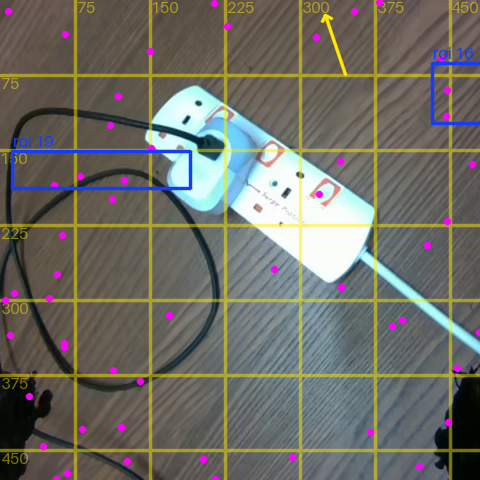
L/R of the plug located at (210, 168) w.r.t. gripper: left
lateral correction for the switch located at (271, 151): right
